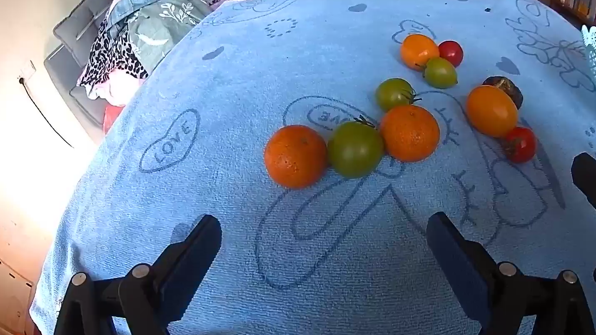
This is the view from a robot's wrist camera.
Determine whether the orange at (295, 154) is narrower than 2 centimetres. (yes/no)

No.

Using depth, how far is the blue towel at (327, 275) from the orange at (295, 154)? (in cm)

I get 6.8 centimetres.

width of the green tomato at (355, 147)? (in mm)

Maybe 32 millimetres.

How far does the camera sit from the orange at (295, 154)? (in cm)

That's 14.2 centimetres.

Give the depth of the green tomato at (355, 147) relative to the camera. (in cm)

Approximately 14.7 centimetres.

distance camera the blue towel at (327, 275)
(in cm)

The camera is 12.1 centimetres from the blue towel at (327, 275).

